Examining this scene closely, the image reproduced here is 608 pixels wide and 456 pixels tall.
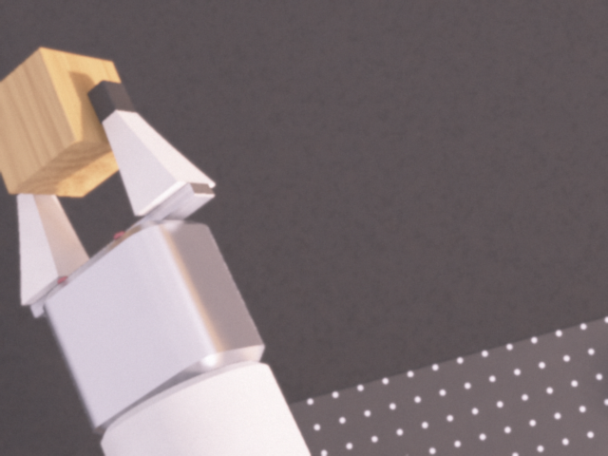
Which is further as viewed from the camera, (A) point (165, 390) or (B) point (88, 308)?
(B) point (88, 308)

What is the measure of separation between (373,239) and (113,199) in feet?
1.184

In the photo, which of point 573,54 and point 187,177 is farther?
point 573,54

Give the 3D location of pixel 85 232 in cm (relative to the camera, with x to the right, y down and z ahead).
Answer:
(-29.9, 0.6, 141.5)

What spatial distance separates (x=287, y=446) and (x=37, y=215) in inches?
5.66

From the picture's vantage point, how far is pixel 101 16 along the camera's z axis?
57.76 inches

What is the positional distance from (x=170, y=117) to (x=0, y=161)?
1037 millimetres

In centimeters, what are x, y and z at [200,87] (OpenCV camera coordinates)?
(-14.4, -19.6, 145.0)

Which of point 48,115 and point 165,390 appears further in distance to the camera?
point 48,115

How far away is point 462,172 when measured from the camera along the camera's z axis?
143.1 cm

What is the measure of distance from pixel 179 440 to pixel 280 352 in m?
1.037

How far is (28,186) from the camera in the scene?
1.363 feet

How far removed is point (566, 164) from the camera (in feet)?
4.702

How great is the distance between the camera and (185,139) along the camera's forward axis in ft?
4.716

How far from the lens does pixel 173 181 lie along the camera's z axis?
0.381m

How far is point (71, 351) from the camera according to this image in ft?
1.290

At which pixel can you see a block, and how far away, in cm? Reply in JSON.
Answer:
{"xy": [54, 125], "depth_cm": 40.0}

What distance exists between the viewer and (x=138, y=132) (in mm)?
398
